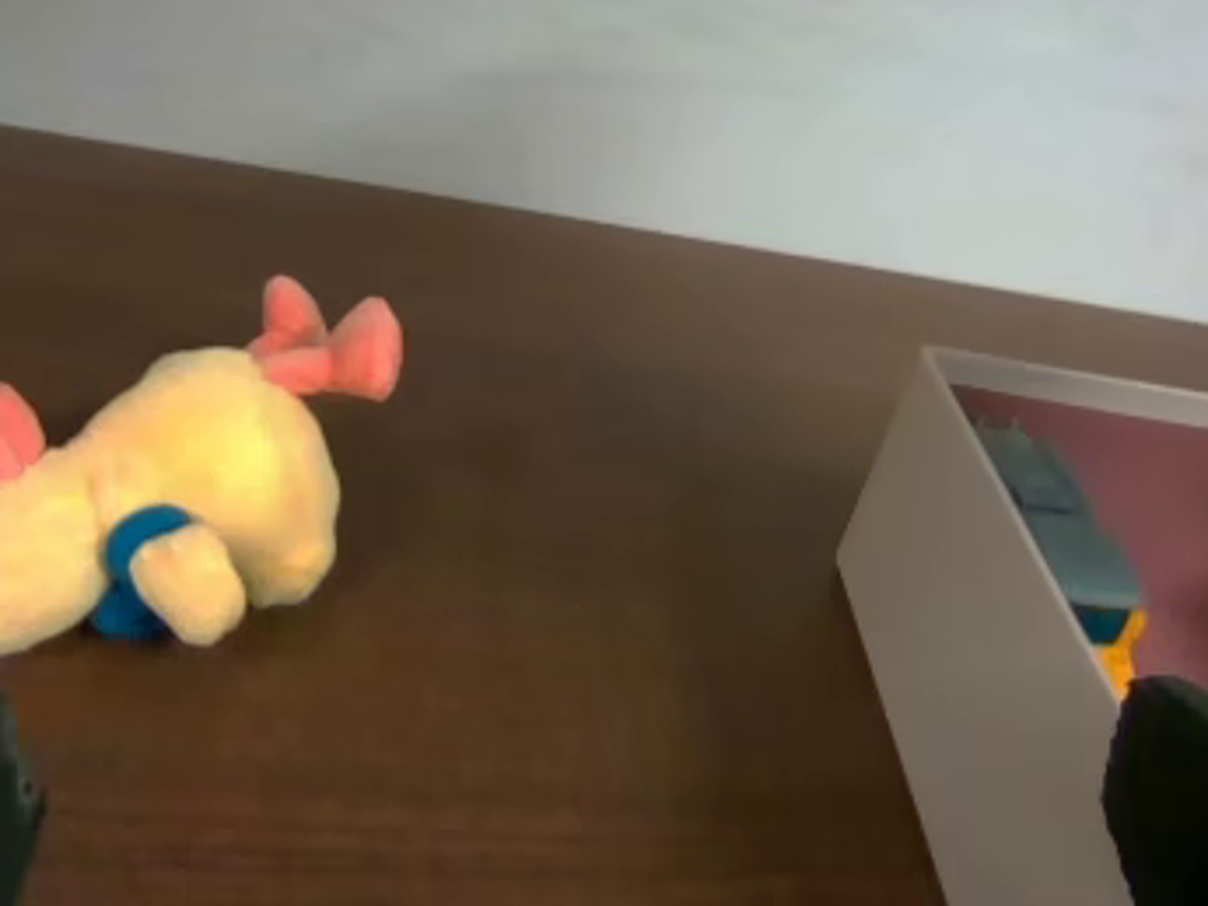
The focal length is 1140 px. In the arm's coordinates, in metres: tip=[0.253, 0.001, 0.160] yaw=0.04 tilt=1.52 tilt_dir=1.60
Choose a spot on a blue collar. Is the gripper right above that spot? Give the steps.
Blue collar: at (162, 512)
Spot straight below the gripper: below the picture
Error right in the picture ≈ -0.084 m
Error up in the picture ≈ 0.172 m
Picture right, in the arm's axes = (cos(yaw), sin(yaw)) = (cos(0.04), sin(0.04)) = (0.999, 0.040)
Picture up, in the arm's axes = (-sin(yaw), cos(yaw)) = (-0.040, 0.999)
Move = error right × picture right + error up × picture up = -0.084 × (0.999, 0.040) + 0.172 × (-0.040, 0.999) = (-0.091, 0.168) m
Goal = tip + move = (0.253, 0.001) + (-0.091, 0.168) = (0.162, 0.169) m
Length of the move = √((-0.091)² + 0.168²) = 0.191 m
Lined up (within 0.02 m)? 0.191 ≥ 0.02, so no
